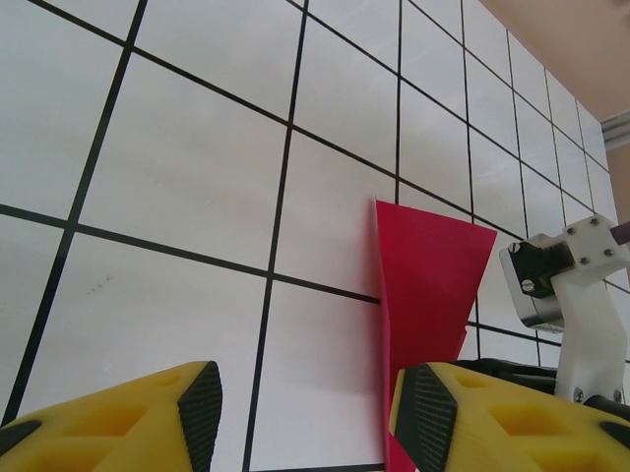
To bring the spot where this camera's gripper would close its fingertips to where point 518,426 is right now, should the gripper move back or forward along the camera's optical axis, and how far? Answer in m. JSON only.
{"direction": "back", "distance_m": 0.021}

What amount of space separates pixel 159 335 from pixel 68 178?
8.1 centimetres

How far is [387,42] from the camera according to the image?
1.110ft

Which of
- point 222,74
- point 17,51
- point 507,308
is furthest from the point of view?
point 507,308

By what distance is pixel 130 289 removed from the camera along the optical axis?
6.89 inches

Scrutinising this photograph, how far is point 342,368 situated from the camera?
0.23m

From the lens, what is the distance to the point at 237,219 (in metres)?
0.21

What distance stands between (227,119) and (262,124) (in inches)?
0.90

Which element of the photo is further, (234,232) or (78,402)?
(234,232)

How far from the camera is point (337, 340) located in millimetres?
236

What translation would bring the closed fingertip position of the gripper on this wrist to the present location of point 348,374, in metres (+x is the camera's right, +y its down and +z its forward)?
(0.020, 0.048, 0.142)

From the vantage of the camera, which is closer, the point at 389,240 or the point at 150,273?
the point at 150,273

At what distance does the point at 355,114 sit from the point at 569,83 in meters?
0.51

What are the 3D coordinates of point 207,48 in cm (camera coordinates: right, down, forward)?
(-6.2, -11.2, 22.8)

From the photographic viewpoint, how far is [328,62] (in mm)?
287

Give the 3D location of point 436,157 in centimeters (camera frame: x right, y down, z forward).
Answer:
(10.9, -7.1, 34.3)

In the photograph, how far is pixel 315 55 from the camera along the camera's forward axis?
0.28m

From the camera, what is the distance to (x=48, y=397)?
0.490 ft

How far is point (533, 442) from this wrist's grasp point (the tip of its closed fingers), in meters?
0.05

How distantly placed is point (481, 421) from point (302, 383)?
0.16 m

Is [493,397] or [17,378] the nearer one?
[493,397]

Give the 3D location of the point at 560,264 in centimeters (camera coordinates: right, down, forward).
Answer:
(10.8, 1.1, 16.9)

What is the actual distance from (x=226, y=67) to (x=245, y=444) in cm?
21.0

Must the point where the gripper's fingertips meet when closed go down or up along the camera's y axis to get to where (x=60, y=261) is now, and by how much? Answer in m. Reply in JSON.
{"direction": "up", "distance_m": 0.025}

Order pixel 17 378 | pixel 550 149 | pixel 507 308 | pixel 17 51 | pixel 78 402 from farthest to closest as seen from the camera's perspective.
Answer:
pixel 550 149
pixel 507 308
pixel 17 51
pixel 17 378
pixel 78 402

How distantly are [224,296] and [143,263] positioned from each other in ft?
0.14

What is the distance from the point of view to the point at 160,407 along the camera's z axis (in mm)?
69
